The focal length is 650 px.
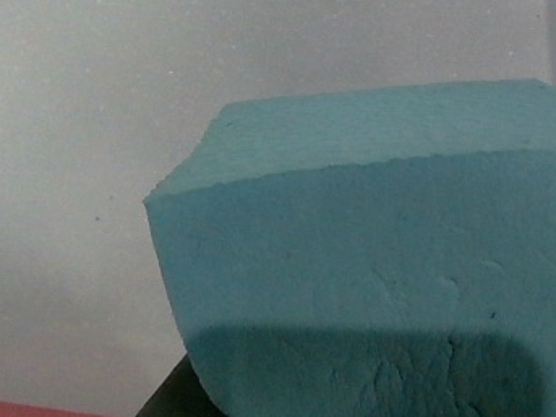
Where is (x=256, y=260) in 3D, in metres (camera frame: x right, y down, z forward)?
(-0.002, 0.005, 0.067)

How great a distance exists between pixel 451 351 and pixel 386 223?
0.02 m

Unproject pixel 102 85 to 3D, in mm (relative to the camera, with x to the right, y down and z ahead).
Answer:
(-43, -31, 163)

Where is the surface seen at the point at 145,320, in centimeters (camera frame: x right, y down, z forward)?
(-3.3, 2.8, 16.9)

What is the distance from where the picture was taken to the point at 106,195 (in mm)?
167

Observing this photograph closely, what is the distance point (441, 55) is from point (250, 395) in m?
0.11

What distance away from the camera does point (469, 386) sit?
69mm

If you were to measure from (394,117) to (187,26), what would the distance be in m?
0.09

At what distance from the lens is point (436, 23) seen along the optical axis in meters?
0.15

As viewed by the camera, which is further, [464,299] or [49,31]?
[49,31]

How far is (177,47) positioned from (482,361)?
117 mm

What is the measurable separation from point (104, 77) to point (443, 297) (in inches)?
4.75

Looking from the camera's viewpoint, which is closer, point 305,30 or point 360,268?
point 360,268

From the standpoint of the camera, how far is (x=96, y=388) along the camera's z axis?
17.2 centimetres

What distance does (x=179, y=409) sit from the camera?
0.244 ft

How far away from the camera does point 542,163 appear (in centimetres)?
6.1

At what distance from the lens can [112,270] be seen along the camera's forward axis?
16.9 centimetres

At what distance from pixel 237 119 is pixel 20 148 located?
92 mm

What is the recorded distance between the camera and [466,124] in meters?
0.07

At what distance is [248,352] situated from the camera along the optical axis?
7.0 centimetres

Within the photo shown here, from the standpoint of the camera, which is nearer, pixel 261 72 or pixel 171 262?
pixel 171 262
